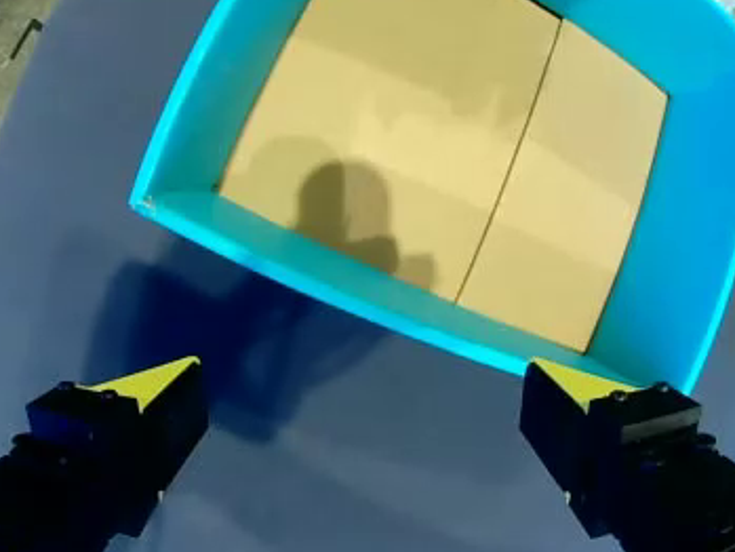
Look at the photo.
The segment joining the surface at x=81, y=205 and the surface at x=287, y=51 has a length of 22.1 centimetres.
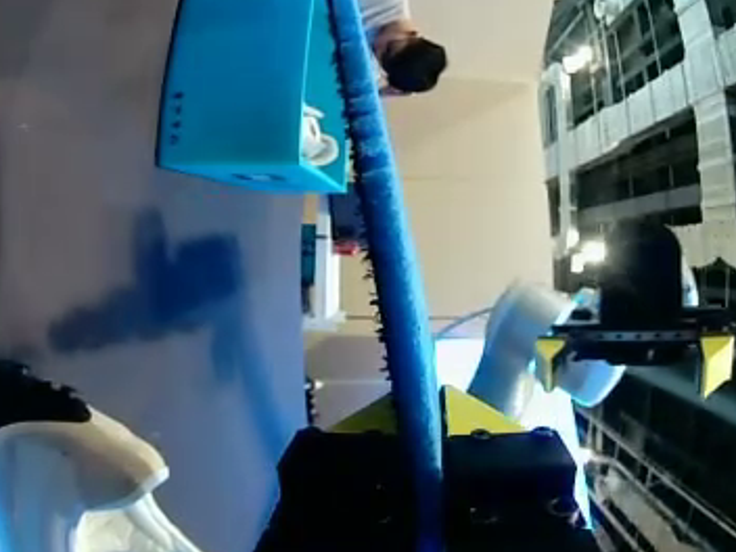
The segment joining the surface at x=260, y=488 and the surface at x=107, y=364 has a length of 47.2 centimetres.
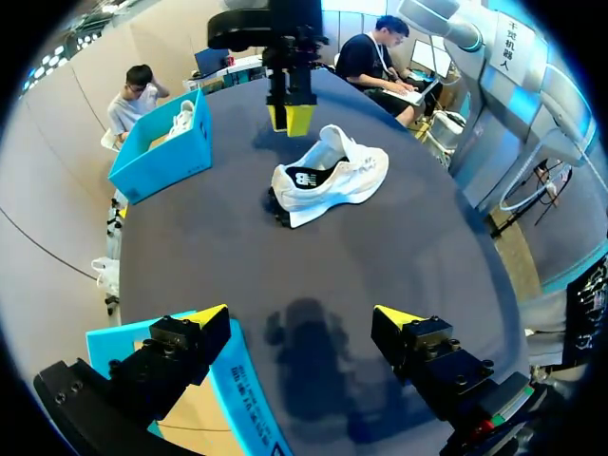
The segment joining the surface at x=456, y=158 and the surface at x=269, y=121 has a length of 82.0 centimetres.
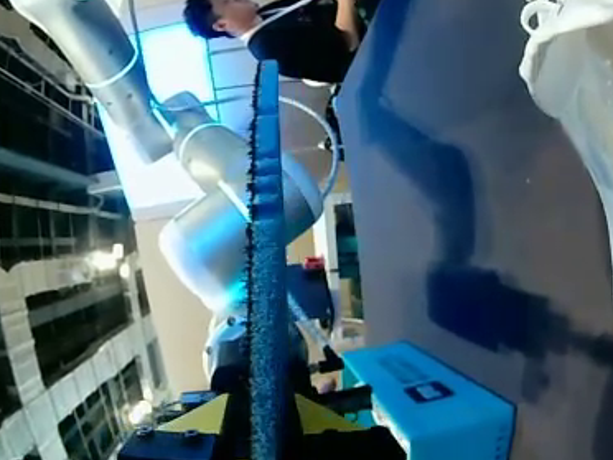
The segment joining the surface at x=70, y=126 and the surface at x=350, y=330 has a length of 575.7 centimetres.
